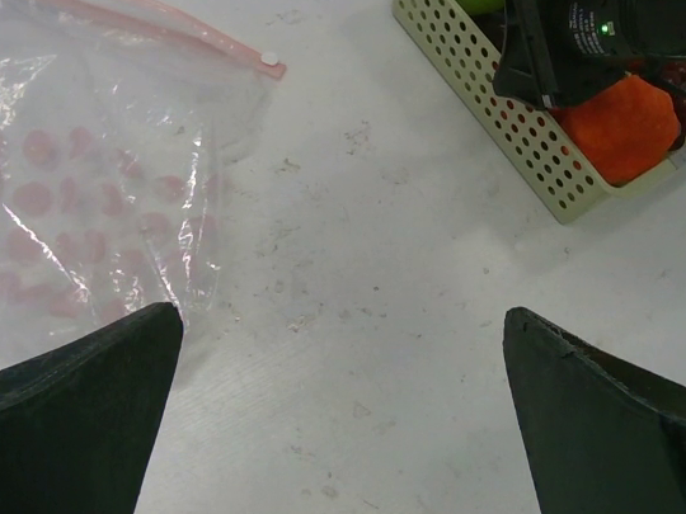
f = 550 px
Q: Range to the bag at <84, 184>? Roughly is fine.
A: Around 440 millimetres.
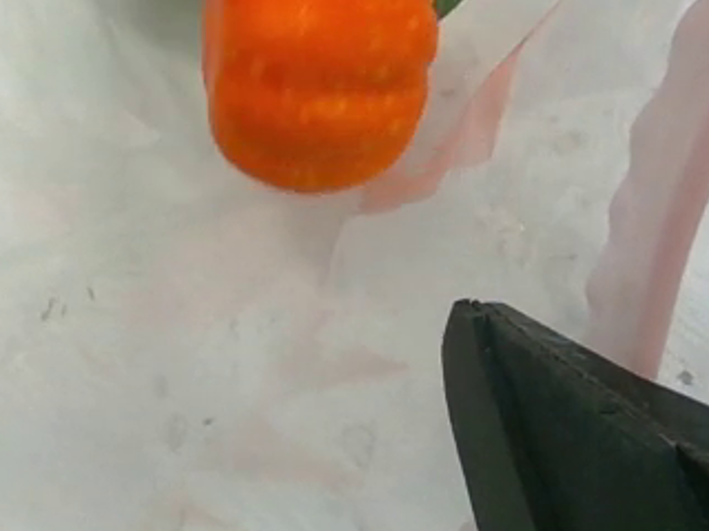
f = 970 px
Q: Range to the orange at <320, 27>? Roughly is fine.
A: Around 224 millimetres.
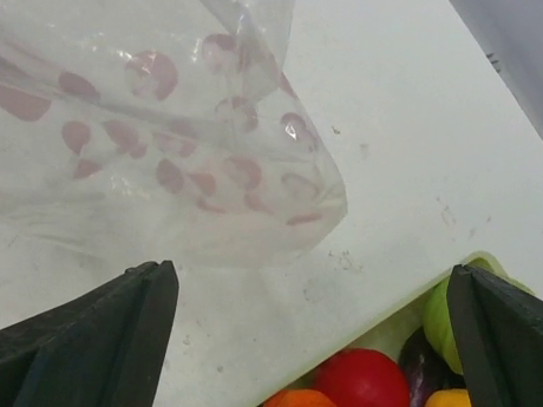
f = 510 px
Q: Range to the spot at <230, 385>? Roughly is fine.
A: Around 436 millimetres.
